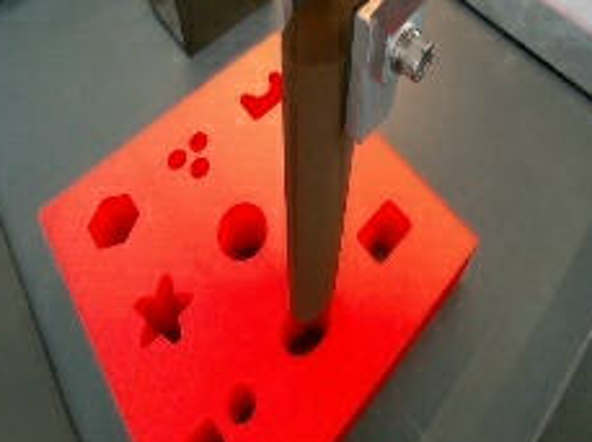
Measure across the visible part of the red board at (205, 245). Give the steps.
Physical size ≈ 22.8 cm
Edge pixels: (119, 153), (359, 410)
Size in the image = sqrt((359 - 119)^2 + (410 - 153)^2) = 352 px
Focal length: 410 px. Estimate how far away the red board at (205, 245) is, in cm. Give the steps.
Depth = focal length * physical size / size in the image = 410 * 22.8 / 352 = 26.6 cm
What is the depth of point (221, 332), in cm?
25.5
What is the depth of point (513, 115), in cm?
40.3
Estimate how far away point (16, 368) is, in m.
0.274
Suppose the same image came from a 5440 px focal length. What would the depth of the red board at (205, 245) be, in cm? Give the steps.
Depth = focal length * physical size / size in the image = 5440 * 22.8 / 352 = 352.4 cm
